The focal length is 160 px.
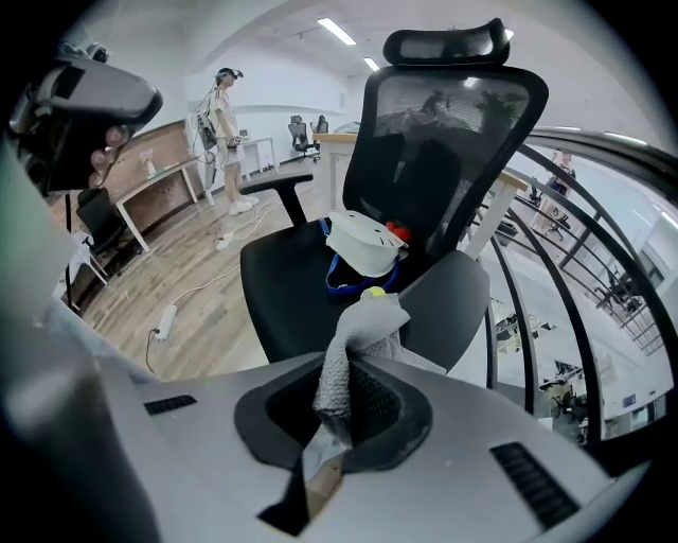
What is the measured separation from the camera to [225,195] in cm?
212.3

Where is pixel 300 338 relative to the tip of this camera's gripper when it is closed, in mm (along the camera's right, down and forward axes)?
(-74, 79, 197)

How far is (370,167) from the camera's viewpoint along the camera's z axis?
44.6 cm

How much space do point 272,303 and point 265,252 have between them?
0.631ft

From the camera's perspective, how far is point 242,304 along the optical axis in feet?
2.781

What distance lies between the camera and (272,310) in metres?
0.348

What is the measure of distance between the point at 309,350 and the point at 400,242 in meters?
0.328

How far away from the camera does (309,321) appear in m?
0.329

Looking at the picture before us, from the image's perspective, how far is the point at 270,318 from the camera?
1.104 ft

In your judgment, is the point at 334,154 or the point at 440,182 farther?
the point at 334,154

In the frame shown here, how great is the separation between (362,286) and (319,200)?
1735mm

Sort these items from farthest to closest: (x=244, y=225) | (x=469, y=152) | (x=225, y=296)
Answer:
(x=244, y=225), (x=225, y=296), (x=469, y=152)

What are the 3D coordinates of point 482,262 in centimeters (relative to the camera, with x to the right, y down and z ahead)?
(87.5, -6.8, 79.3)

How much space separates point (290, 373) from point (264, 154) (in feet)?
13.924

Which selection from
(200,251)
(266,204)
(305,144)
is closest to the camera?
(200,251)

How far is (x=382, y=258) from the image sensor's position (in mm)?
389

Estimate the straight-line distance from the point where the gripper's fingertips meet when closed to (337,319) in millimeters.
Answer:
230

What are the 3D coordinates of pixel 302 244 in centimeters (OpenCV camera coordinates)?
(-12.3, -9.3, 50.2)

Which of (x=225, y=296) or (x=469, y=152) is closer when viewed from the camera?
(x=469, y=152)

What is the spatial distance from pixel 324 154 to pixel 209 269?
1165mm

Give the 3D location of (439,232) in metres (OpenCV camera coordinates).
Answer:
(0.240, -0.099, 0.347)

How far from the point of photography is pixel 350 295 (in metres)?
0.376

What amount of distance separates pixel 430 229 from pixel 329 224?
350 millimetres

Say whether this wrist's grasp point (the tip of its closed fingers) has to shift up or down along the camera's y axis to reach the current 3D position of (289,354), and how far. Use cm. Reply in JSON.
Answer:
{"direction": "down", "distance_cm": 10.6}

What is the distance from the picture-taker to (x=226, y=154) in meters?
1.171

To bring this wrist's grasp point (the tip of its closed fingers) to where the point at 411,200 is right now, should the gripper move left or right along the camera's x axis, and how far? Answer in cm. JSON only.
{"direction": "right", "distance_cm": 19.6}

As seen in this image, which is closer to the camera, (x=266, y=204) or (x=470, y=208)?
(x=470, y=208)
